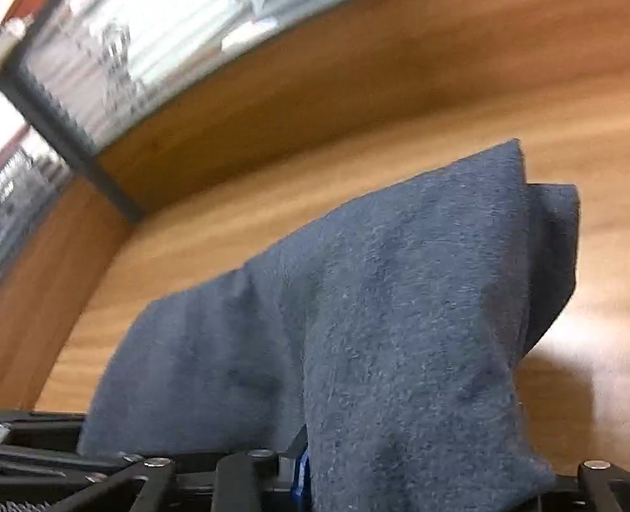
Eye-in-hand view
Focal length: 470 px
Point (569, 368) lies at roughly 194 mm from the camera.
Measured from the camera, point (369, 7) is 375 mm away.
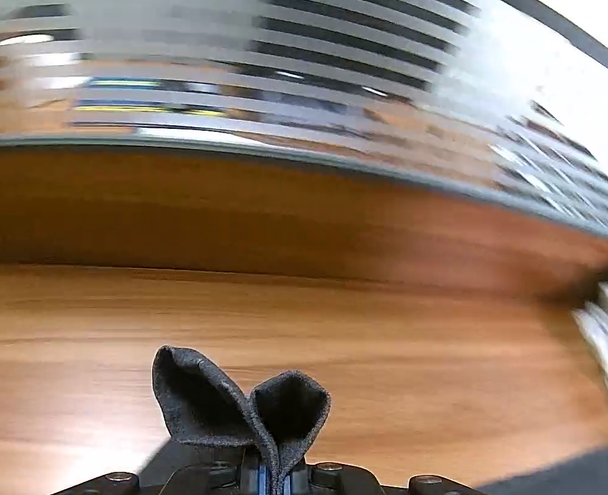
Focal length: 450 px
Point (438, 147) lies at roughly 437 mm from the camera.
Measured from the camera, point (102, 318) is 350 mm away.
